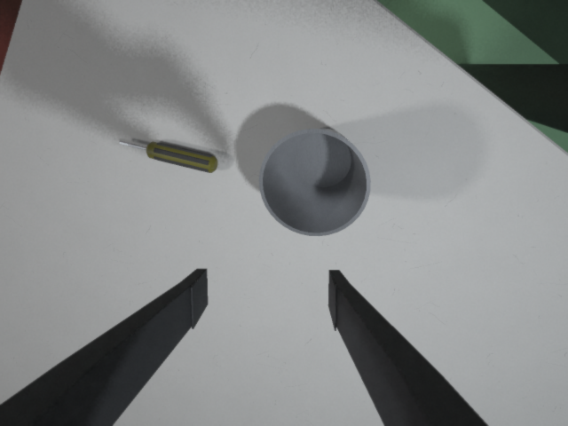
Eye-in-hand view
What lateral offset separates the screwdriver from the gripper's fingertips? 0.102 m left.
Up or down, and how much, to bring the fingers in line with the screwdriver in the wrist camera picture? 0.060 m up.
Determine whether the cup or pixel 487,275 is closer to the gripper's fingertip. The cup.
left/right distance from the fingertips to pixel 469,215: 0.182 m right.
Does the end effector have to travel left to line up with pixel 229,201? Yep.
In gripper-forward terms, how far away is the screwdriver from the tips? 0.215 m.
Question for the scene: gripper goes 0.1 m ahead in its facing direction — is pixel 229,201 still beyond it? Yep.
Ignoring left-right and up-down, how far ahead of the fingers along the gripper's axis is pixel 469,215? 0.200 m.
